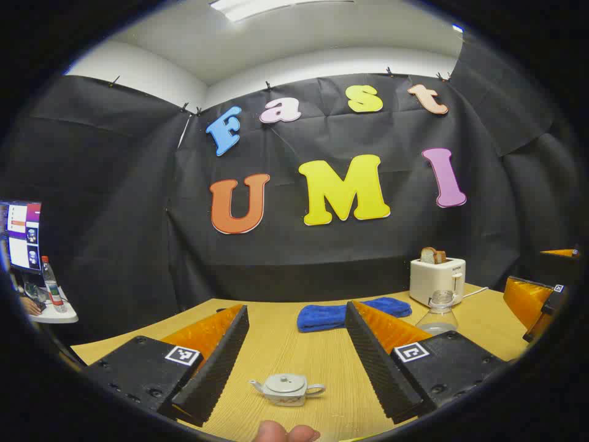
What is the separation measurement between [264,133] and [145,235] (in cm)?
79.5

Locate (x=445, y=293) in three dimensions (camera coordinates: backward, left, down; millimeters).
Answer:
(-365, -395, 212)

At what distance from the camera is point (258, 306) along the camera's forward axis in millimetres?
662

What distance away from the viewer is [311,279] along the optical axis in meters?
0.679

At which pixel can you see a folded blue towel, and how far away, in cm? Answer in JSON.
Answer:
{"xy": [339, 312], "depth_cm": 46.4}

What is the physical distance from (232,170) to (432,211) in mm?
863

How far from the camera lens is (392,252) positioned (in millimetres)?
623

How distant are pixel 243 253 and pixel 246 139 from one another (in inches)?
24.34

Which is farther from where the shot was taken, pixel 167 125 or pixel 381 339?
pixel 167 125

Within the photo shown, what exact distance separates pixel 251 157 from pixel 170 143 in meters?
0.578

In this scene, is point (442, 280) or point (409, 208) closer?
point (442, 280)

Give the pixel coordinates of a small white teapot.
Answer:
[287,389]

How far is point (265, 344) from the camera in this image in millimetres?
372

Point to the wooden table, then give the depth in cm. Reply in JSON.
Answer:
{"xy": [294, 356], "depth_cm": 31.3}

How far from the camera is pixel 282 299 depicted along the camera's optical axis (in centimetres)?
69.7

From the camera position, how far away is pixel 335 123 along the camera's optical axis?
766mm

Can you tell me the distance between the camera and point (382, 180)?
2.191 ft

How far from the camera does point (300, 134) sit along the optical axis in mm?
798

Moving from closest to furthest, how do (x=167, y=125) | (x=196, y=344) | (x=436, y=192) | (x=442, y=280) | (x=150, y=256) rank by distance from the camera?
(x=196, y=344)
(x=442, y=280)
(x=436, y=192)
(x=150, y=256)
(x=167, y=125)

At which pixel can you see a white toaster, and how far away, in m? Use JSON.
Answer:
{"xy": [437, 279], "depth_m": 0.386}

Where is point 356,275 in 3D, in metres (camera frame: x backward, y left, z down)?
(-0.646, -0.221, 0.218)

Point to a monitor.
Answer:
[21,236]
